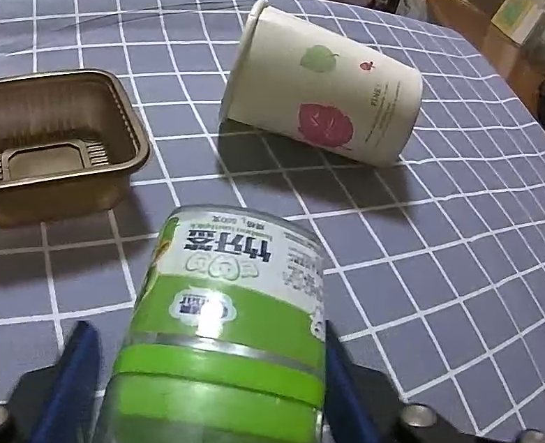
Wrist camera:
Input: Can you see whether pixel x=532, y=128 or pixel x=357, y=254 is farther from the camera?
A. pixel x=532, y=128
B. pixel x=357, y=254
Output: A
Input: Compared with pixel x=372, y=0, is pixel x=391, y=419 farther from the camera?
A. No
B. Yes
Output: A
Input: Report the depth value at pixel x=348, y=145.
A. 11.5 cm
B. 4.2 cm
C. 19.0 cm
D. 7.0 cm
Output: C
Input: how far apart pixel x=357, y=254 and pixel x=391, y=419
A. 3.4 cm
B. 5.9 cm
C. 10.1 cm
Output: C
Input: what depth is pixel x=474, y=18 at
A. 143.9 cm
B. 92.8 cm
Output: A
